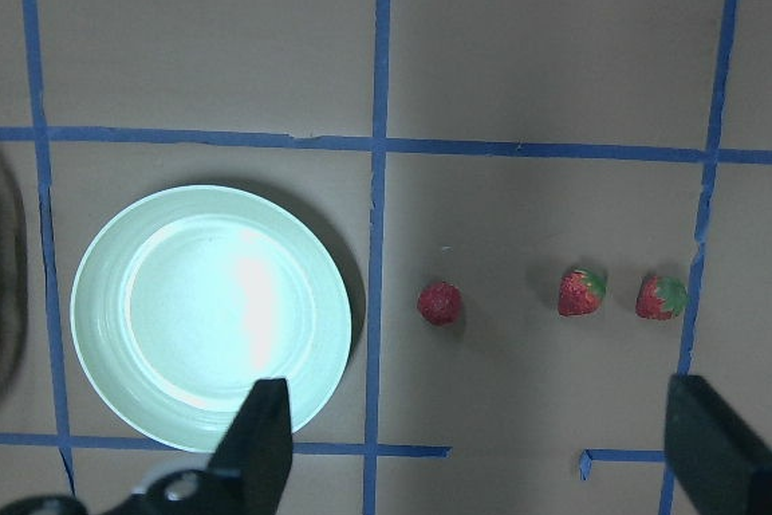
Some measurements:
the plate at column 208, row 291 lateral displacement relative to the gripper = left 18.0cm
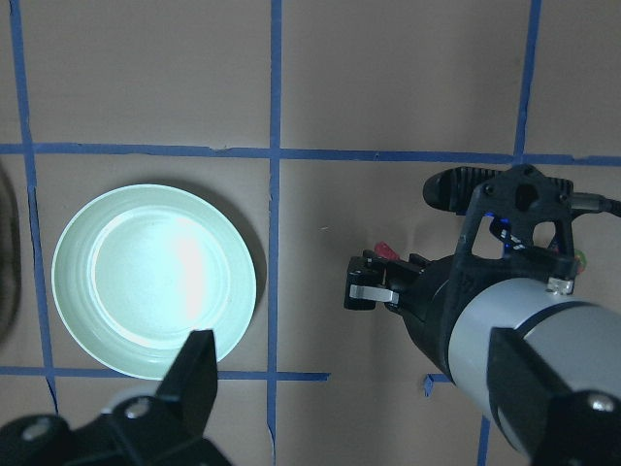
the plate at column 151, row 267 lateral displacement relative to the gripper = left 18.4cm
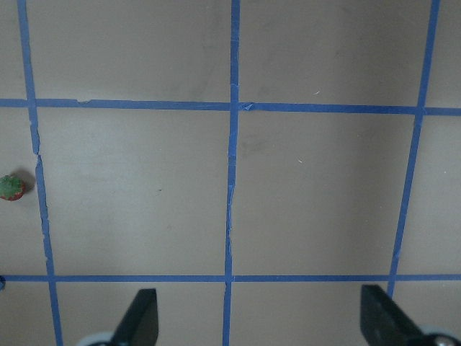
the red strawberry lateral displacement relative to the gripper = left 27.7cm
